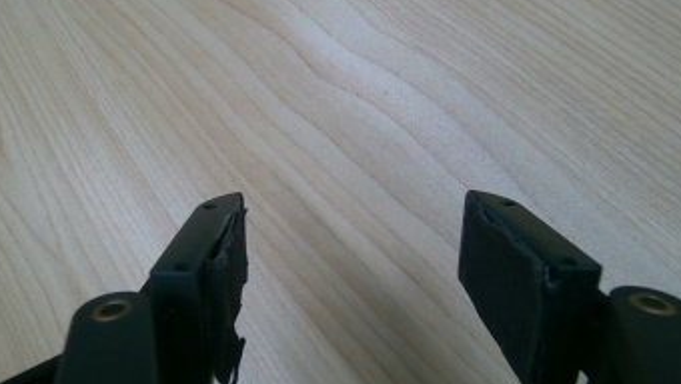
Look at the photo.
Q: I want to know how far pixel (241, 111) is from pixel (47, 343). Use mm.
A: Looks like 97mm.
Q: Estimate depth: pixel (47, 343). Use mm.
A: Roughly 131mm.
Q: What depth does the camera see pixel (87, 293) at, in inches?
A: The depth is 5.3in.
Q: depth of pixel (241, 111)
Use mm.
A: About 151mm from the camera.
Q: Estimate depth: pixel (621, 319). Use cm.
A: About 6.4cm.
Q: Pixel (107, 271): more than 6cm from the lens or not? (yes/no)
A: Yes
